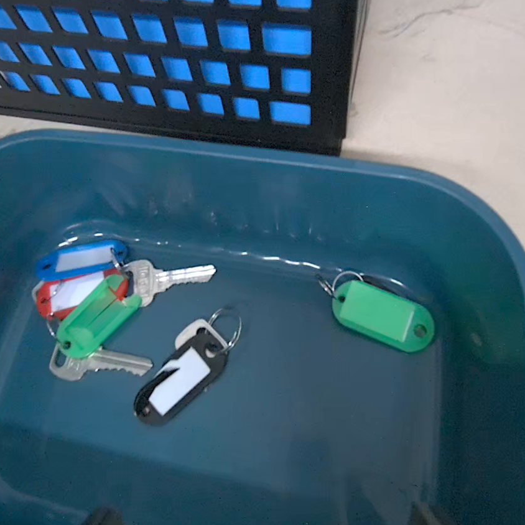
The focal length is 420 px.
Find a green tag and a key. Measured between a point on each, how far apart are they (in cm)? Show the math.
Green tag: at (372, 311), depth ≈ 20.5 cm
Key: at (103, 361), depth ≈ 21.6 cm
Difference in the image plane ≈ 13.8 cm
Depth difference = 21.6 - 20.5 = 1.1 cm
Straight-line distance = √(difference in the image plane² + depth difference²) = √(13.8² + 1.1²) = 13.8 cm
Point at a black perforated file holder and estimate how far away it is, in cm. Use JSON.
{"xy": [198, 39], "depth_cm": 19.9}
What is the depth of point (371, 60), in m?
0.267
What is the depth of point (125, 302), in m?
0.223
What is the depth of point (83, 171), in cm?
21.0
